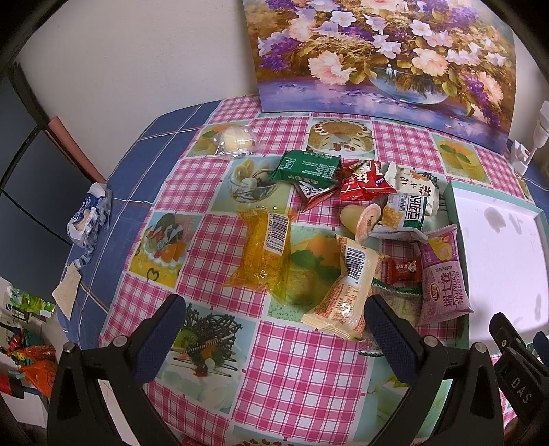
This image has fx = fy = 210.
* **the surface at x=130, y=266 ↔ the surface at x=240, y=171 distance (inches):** 9.8
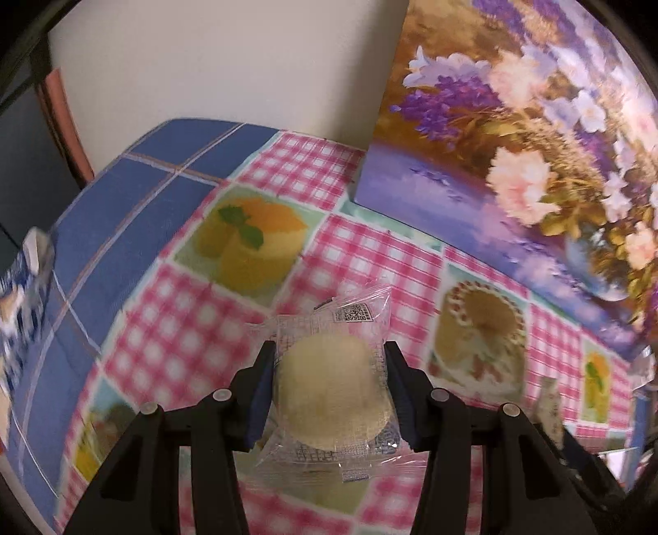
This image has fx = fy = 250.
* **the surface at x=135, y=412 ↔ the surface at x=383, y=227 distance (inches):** 11.4
